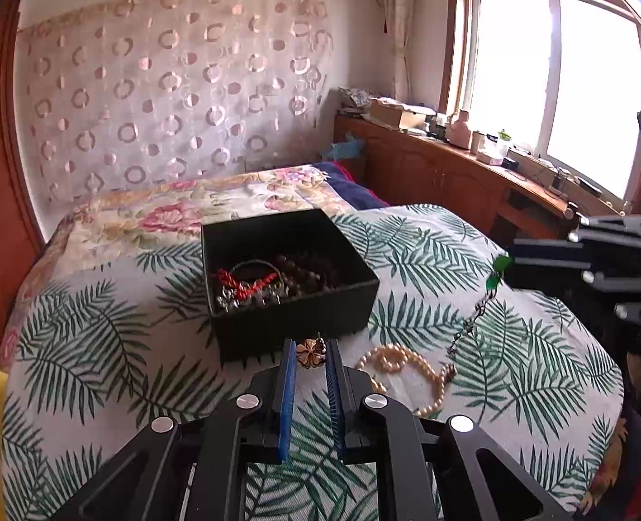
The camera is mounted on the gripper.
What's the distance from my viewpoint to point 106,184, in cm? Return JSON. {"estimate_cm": 149.6}
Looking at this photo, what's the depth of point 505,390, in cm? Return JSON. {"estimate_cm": 18.8}
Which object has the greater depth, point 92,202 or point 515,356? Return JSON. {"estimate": "point 92,202"}
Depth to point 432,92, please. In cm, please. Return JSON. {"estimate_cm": 164.8}
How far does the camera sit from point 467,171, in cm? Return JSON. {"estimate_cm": 123.5}
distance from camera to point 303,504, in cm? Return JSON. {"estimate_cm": 11.9}
